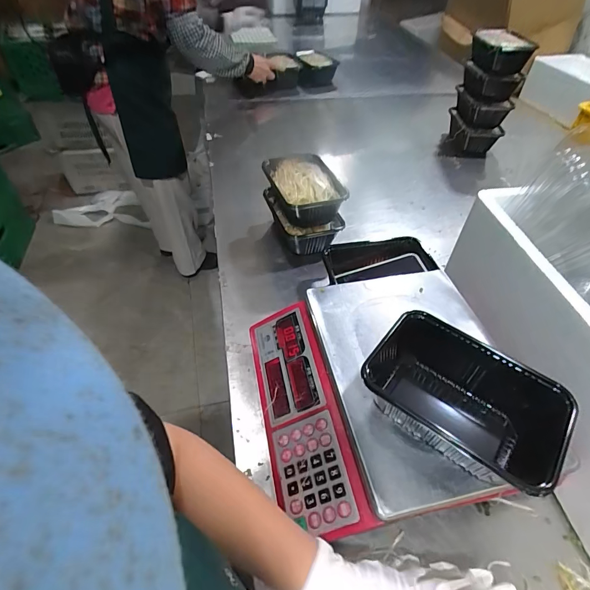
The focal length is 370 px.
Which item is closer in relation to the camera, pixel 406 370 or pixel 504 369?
pixel 504 369

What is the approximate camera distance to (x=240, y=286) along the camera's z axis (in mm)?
685

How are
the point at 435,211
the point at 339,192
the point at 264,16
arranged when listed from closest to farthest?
the point at 339,192 → the point at 435,211 → the point at 264,16

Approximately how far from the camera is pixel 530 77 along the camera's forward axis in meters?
1.837

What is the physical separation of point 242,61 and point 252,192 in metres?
0.536

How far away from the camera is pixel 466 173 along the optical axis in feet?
3.283

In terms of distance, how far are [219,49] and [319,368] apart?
1007 mm

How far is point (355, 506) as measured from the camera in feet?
1.230

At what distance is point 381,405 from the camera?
0.408m

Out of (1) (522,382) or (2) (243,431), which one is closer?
(1) (522,382)

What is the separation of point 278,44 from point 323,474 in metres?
1.783

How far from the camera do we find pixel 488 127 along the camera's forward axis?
97.3 centimetres

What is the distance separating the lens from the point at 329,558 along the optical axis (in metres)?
0.319

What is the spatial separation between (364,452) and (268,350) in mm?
206

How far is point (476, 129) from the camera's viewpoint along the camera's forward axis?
0.979 metres

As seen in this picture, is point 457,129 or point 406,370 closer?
point 406,370

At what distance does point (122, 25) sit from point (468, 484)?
1.381m

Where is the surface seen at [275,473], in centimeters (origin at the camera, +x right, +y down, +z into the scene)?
(-2.3, 20.7, 43.0)

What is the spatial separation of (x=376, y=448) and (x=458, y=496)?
8.4 cm

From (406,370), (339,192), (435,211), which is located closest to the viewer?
(406,370)

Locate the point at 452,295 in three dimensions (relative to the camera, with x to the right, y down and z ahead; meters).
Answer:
(0.221, 0.001, 0.522)

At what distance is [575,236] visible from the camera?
441mm

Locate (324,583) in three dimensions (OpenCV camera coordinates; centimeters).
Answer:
(2.4, 23.4, 30.2)
